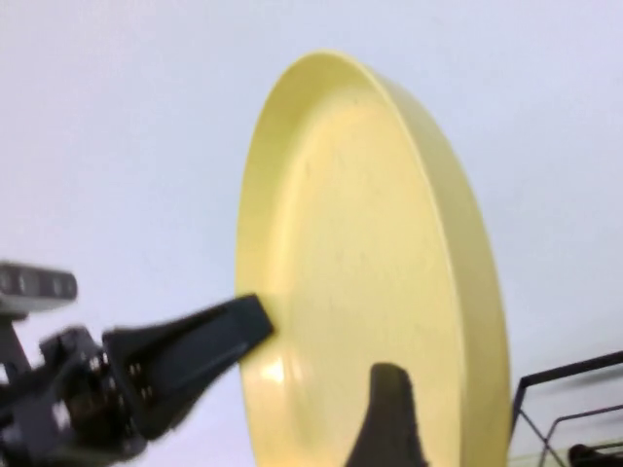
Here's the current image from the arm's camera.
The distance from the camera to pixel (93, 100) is 63.2 centimetres.
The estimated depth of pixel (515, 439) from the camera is 62.6 centimetres.
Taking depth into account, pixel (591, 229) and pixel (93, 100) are 51.6 centimetres apart.
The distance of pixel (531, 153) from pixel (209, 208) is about 32.7 centimetres.
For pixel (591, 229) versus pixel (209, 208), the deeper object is pixel (209, 208).
